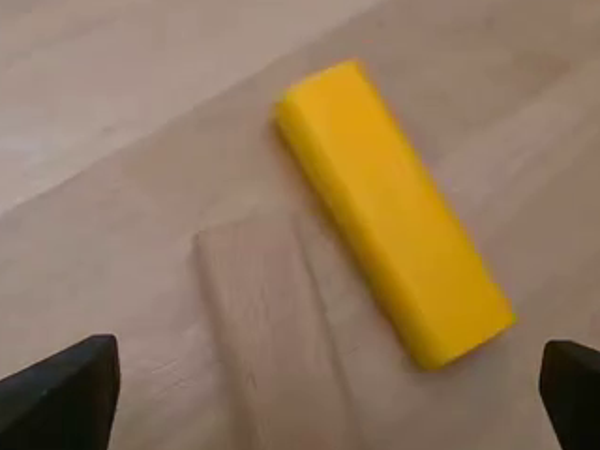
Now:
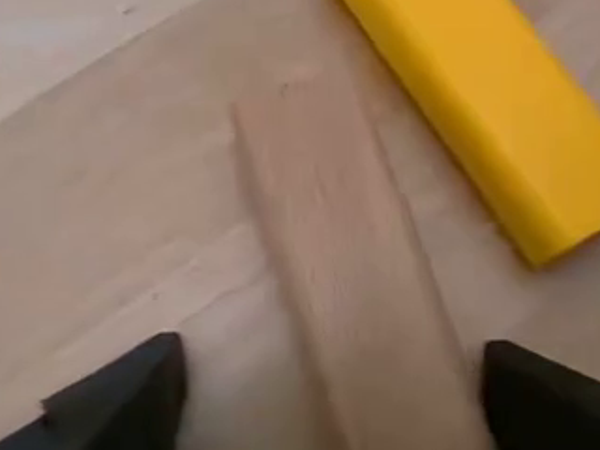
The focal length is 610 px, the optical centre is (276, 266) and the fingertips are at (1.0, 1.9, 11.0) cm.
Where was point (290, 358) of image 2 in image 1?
[232, 434]
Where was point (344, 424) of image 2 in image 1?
out of view
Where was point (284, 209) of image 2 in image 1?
[235, 321]
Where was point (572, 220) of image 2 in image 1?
[450, 343]
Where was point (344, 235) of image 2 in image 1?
[279, 344]
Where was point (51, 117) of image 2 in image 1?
[35, 222]
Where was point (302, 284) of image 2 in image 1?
[245, 381]
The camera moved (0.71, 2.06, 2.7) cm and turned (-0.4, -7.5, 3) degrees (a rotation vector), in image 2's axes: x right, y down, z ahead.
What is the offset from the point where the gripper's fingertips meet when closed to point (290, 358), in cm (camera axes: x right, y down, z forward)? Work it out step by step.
Same point in image 1: (232, 434)
Lens distortion: small
Without the rotation = (232, 434) rotated by (0.4, 7.5, -3) degrees = (321, 429)
Shift in y = 429 - 358 = 71 px
Pixels from centre = 429 - 266 = 163 px
Depth = (focal length * move down - pixels from centre * move ahead) / shift = (610 * 2.06 - 163 * 2.7) / 71 = (1256.6 - 440.1) / 71 = 816.5 / 71 = 11.5 cm
Right of the camera = (x - centre x) * depth / focal length = (290 - 276) * 11.5 / 610 = 0.3 cm
Down from the camera = (y - centre y) * depth / focal length = (358 - 266) * 11.5 / 610 = 1.7 cm
From the fingertips = (right, down, depth) - fingertips = (0.3, 1.7, 11.5) - (1.0, 1.9, 11.0) = (-0.7, -0.2, 0.5) cm
Between the fingers? maybe
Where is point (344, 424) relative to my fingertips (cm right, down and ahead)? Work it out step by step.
Same point in image 1: out of view, so can't triangulate
Depth ~ 9.7 cm
Right of the camera = (x - centre x) * depth / focal length = (344 - 276) * 9.7 / 610 = 1.1 cm
Down from the camera = (y - centre y) * depth / focal length = (424 - 266) * 9.7 / 610 = 2.5 cm
From the fingertips = (right, down, depth) - fingertips = (1.1, 2.5, 9.7) - (1.0, 1.9, 11.0) = (0.1, 0.6, -1.3) cm
Between the fingers? yes
